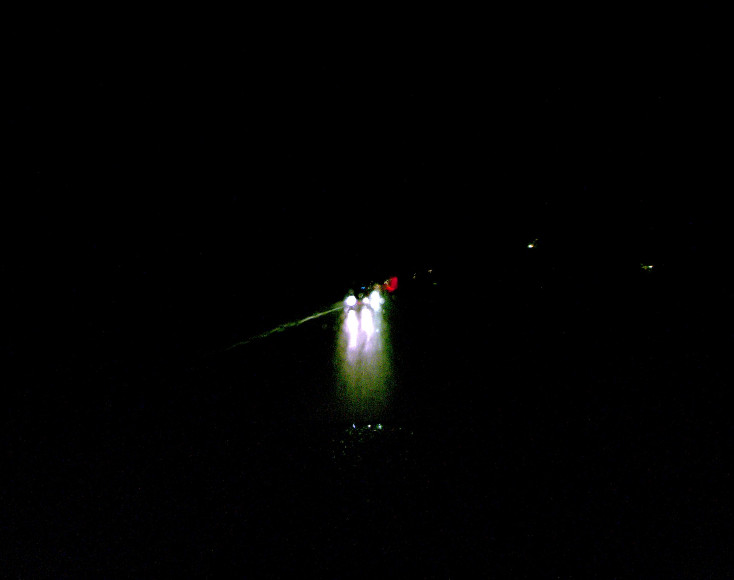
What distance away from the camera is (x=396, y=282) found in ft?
262

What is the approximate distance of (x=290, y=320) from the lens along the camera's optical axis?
1657 cm

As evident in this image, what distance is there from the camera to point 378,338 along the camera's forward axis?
9121mm

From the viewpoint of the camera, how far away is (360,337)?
371 inches

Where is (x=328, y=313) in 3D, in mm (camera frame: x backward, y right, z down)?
(-20614, -3192, 1648)

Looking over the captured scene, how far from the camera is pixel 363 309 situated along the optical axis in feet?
74.8

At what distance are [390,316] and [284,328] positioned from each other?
6852mm

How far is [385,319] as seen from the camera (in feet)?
48.9

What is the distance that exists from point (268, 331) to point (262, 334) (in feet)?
2.68

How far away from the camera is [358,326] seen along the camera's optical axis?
1269cm

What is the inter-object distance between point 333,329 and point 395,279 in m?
69.0

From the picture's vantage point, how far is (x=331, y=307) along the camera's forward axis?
26710 mm

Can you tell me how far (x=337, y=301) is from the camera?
1374 inches

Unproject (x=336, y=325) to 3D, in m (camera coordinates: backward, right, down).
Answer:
(-13.17, -1.61, 1.67)

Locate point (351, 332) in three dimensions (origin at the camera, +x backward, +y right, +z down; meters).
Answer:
(-10.82, -0.70, 1.65)
